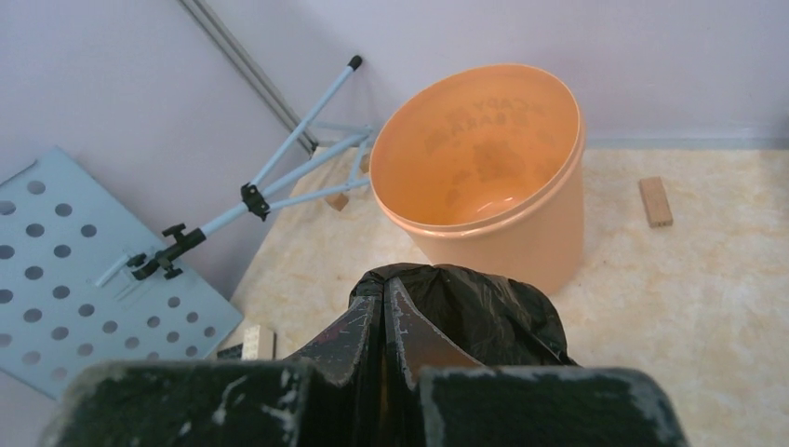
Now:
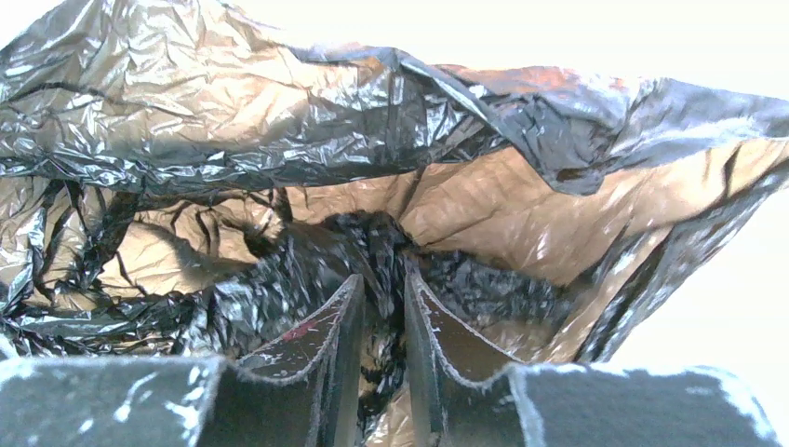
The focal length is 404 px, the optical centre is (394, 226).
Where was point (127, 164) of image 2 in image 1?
out of view
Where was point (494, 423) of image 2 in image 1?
on the gripper
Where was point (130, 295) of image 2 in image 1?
out of view
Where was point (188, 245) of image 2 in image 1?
out of view
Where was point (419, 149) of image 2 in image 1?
out of view
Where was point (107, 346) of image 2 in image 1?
out of view
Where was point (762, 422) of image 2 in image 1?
on the gripper
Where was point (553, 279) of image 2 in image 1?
out of view
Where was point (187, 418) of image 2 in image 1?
on the gripper
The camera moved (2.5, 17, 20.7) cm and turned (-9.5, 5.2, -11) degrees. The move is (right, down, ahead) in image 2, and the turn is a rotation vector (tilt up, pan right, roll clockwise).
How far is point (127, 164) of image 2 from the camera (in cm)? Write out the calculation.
Match in image 1: out of view, so can't triangulate
Estimated depth: about 11.5 cm
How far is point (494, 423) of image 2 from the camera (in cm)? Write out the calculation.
Match in image 1: it moves with the camera, so can't triangulate
Estimated depth: about 4.6 cm
